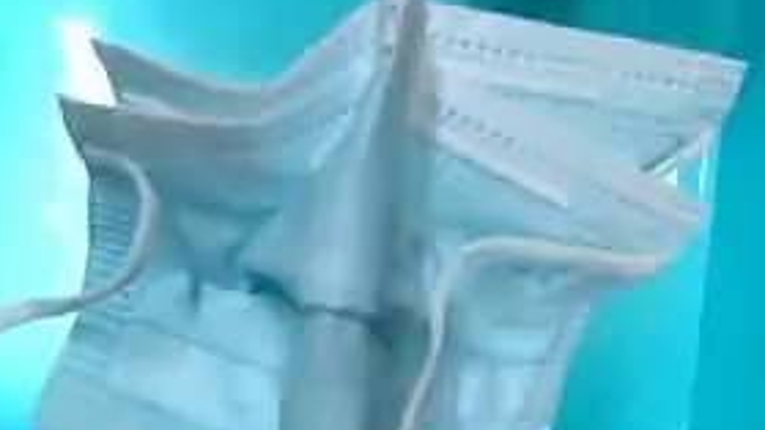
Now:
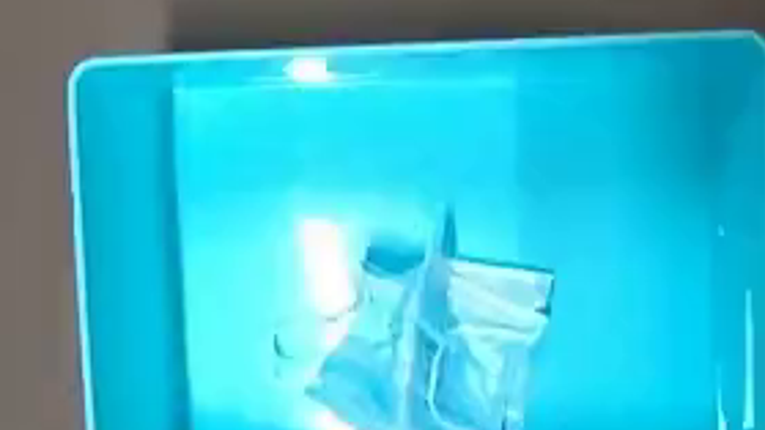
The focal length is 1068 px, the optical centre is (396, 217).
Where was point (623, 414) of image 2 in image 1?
[584, 376]
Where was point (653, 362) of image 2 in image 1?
[628, 311]
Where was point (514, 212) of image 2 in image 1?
hidden
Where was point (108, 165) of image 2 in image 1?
out of view
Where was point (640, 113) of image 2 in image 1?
out of view
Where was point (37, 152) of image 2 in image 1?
out of view
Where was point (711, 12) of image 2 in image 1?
out of view
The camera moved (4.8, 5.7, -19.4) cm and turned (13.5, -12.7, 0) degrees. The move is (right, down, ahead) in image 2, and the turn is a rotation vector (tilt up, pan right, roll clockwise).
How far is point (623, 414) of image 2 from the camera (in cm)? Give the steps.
Match in image 1: (584, 376)
Lens distortion: small
Without the rotation = (584, 376) rotated by (-13.5, 12.7, 0) degrees = (867, 671)
Disparity in y = 671 - 414 = 257 px
Pixels from centre = 671 - 217 = 454 px
Depth = (focal length * move down - pixels from centre * move ahead) / disparity = (1068 * 5.7 - 454 * (-19.4)) / 257 = (6087.6 - (-8807.6)) / 257 = 14895.2 / 257 = 58.0 cm
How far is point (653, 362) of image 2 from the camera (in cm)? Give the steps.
Match in image 1: (628, 311)
Lens distortion: small
Without the rotation = (628, 311) rotated by (-13.5, 12.7, 0) degrees = (915, 595)
Disparity in x = 915 - 653 = 262 px
Pixels from centre = 915 - 396 = 519 px
Depth = (focal length * move right - pixels from centre * move ahead) / disparity = (1068 * 4.8 - 519 * (-19.4)) / 262 = (5126.4 - (-10068.6)) / 262 = 15195 / 262 = 58.0 cm
